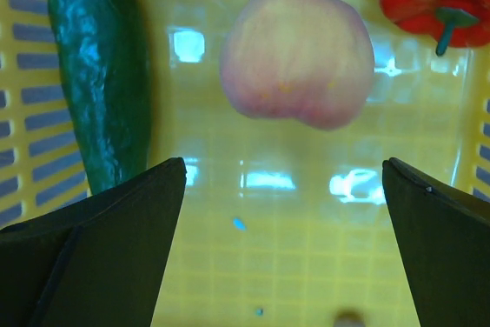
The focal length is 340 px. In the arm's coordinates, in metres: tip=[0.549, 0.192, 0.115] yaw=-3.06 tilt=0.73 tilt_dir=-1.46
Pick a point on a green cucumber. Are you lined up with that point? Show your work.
Green cucumber: at (93, 9)
Going straight down, the gripper lands at: (286, 132)
Offset right in the picture ≈ -0.100 m
Offset up in the picture ≈ 0.073 m
Picture right, in the arm's axes = (cos(yaw), sin(yaw)) = (cos(-3.06), sin(-3.06)) = (-0.997, -0.082)
Picture up, in the arm's axes = (-sin(yaw), cos(yaw)) = (0.082, -0.997)
Move = offset right × picture right + offset up × picture up = -0.100 × (-0.997, -0.082) + 0.073 × (0.082, -0.997) = (0.106, -0.065) m
Goal = tip + move = (0.549, 0.192) + (0.106, -0.065) = (0.655, 0.127) m
Length of the move = √(0.106² + (-0.065)²) = 0.124 m
Lined up (within 0.02 m)? 0.124 ≥ 0.02, so no
